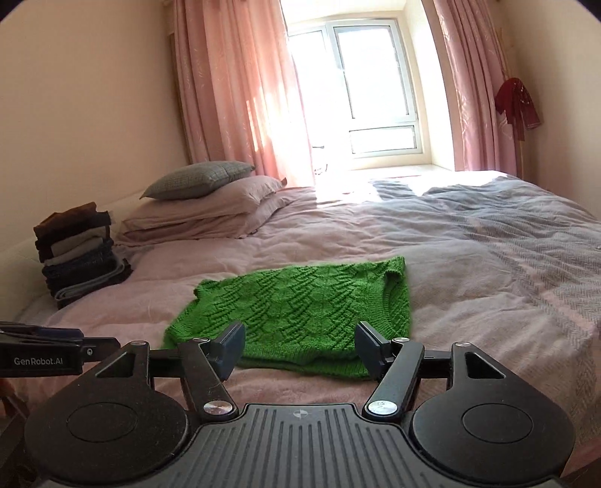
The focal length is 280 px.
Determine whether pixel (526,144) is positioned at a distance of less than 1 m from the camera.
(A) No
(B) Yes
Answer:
A
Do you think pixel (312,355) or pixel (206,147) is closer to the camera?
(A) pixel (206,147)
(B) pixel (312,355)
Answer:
B
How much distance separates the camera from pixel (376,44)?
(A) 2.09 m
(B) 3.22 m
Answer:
A
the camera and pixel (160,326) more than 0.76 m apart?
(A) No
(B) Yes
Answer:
A
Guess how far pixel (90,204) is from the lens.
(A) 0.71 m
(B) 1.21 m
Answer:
A
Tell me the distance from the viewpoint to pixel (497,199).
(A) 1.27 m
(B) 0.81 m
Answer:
B
